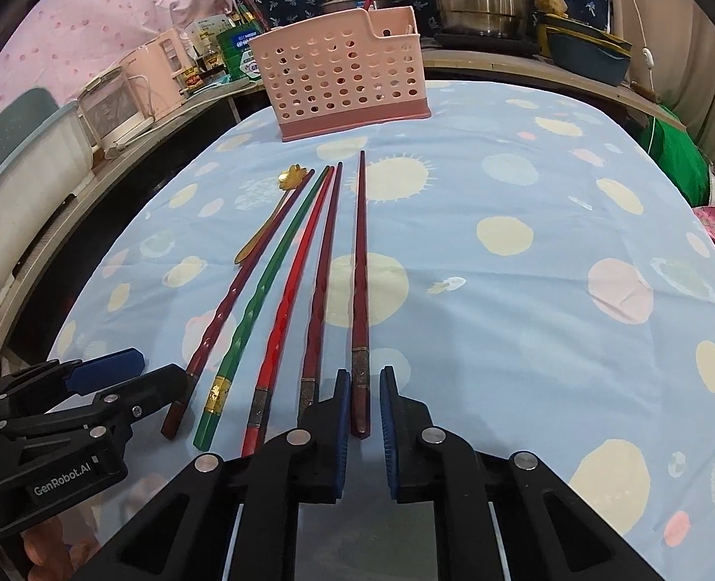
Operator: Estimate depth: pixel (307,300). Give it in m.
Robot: That's 0.164 m.
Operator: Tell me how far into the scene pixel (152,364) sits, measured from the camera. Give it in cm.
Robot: Its depth is about 16.0 cm.
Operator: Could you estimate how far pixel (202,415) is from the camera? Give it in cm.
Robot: I'd estimate 12.8 cm.
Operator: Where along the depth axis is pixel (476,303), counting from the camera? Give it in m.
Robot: I'd say 0.139 m.
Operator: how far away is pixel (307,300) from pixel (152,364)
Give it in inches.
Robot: It's about 4.6 in.
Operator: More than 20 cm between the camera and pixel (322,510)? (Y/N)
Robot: N
